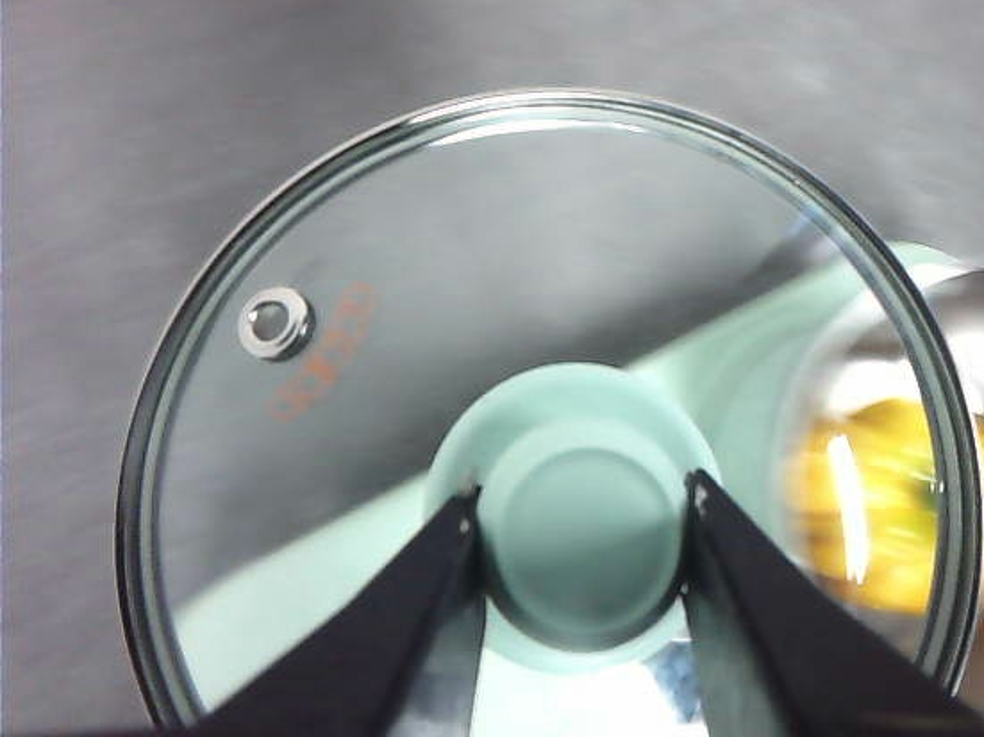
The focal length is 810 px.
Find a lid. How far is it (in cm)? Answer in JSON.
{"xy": [545, 418], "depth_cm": 11.8}
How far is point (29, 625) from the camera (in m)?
0.324
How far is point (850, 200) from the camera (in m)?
0.422
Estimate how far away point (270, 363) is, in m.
0.153
